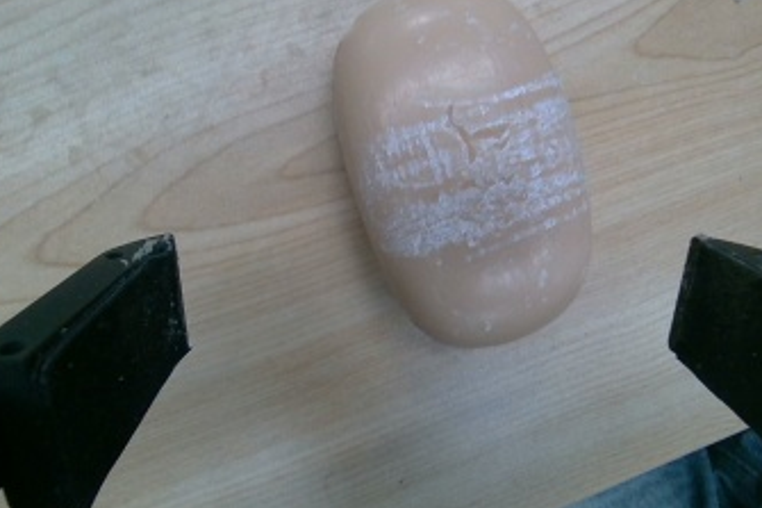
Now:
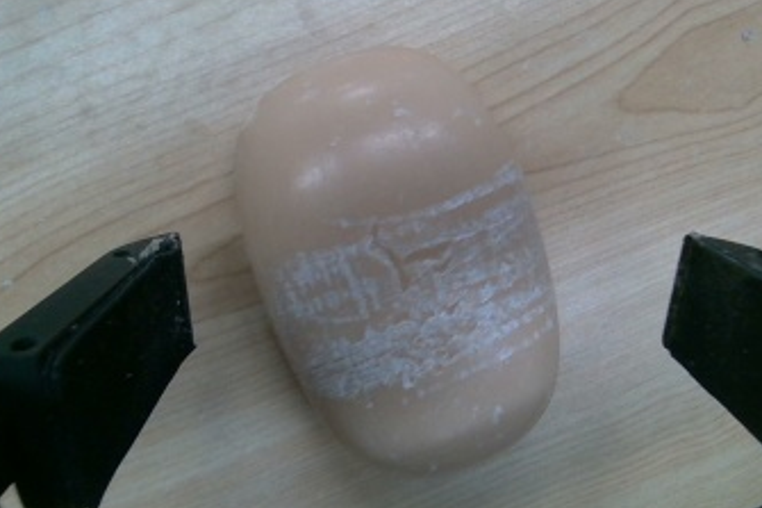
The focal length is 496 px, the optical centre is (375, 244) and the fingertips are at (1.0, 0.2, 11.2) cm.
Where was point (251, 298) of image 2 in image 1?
[333, 193]
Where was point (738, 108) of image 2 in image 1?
[732, 57]
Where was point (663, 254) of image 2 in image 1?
[673, 179]
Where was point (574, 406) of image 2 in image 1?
[600, 311]
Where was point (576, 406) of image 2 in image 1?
[602, 312]
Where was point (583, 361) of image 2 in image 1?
[608, 269]
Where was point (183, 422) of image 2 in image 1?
[263, 304]
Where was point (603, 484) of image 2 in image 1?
[626, 387]
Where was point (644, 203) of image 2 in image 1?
[657, 134]
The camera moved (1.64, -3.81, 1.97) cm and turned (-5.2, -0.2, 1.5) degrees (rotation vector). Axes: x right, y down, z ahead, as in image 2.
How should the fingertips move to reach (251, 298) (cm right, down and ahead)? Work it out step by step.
Match in image 1: (333, 193)
Lens distortion: small
Corrected for the turn = (333, 193) rotated by (5.2, 0.2, -1.5) degrees = (332, 148)
Parallax in y = 148 − 298 = -150 px
Pixels from centre = 148 − 244 = -96 px
Depth = (focal length × move down − pixels from centre × move ahead) / parallax = (496 × (-3.81) − (-96) × 1.97) / (-150) = (-1889.76 − (-189.12)) / (-150) = -1700.64 / (-150) = 11.3 cm
Right of the camera = (x − centre x) × depth / focal length = (251 − 375) × 11.3 / 496 = -2.8 cm
Down from the camera = (y − centre y) × depth / focal length = (298 − 244) × 11.3 / 496 = 1.2 cm
From the fingertips = (right, down, depth) − fingertips = (-2.8, 1.2, 11.3) − (1.0, 0.2, 11.2) = (-3.8, 1.0, 0.1) cm
Between the fingers? maybe
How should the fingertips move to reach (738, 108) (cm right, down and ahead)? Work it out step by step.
Match in image 1: (732, 57)
Lens distortion: small
Corrected for the turn = (732, 57) rotated by (5.2, 0.2, -1.5) degrees = (743, -7)
Parallax in y = -7 − 108 = -115 px
Pixels from centre = -7 − 244 = -251 px
Depth = (focal length × move down − pixels from centre × move ahead) / parallax = (496 × (-3.81) − (-251) × 1.97) / (-115) = (-1889.76 − (-494.47)) / (-115) = -1395.29 / (-115) = 12.1 cm
Right of the camera = (x − centre x) × depth / focal length = (738 − 375) × 12.1 / 496 = 8.9 cm
Down from the camera = (y − centre y) × depth / focal length = (108 − 244) × 12.1 / 496 = -3.3 cm
From the fingertips = (right, down, depth) − fingertips = (8.9, -3.3, 12.1) − (1.0, 0.2, 11.2) = (7.9, -3.5, 0.9) cm
Between the fingers? no
